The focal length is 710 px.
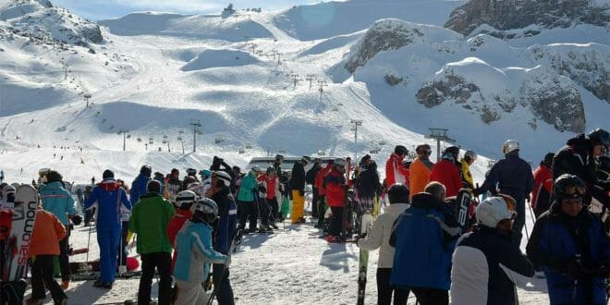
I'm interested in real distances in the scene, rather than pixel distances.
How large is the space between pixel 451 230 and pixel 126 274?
6.40m

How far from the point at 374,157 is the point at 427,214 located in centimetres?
6846

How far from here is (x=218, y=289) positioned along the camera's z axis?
7.38 meters

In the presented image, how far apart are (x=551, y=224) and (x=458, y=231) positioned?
3.11ft

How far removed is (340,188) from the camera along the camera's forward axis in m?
13.5

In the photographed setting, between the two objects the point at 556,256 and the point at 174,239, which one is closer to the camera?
the point at 556,256

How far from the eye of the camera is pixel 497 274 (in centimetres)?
480

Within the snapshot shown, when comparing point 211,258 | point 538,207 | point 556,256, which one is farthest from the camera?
point 538,207

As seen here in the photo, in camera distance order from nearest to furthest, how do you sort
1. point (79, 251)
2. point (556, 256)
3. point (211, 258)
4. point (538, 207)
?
point (556, 256)
point (211, 258)
point (538, 207)
point (79, 251)

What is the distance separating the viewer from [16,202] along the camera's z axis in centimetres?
758

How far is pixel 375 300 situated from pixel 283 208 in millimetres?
11981

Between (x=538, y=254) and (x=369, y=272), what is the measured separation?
216 inches

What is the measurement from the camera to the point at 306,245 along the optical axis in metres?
13.6

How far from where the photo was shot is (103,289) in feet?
31.4

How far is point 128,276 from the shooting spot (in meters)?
10.5

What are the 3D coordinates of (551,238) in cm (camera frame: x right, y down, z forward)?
(165, 58, 474)

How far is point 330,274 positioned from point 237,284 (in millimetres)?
1330

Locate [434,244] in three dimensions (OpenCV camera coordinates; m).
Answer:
(1.01, 0.71, 5.49)

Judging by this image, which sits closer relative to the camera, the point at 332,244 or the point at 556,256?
the point at 556,256

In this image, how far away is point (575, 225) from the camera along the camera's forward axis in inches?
184

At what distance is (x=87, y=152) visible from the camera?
203 feet

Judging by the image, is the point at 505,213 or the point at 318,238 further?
the point at 318,238

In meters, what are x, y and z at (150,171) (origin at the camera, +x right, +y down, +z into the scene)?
(-2.74, 0.34, 12.55)
